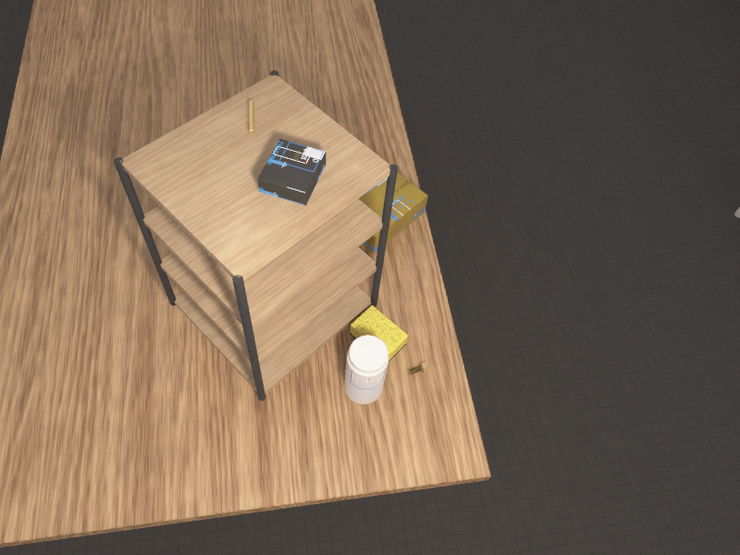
The distance between the camera and the jar near [365, 369] comes out to 1.04 meters.
In this image, the depth of the sponge near [379, 328] is roughly 1.21 meters.
Pixel [241, 339] lies at roughly 1.06 meters from the camera.
The additional distance from the camera to pixel [241, 77], beyond the box near [292, 171], is 0.73 meters.
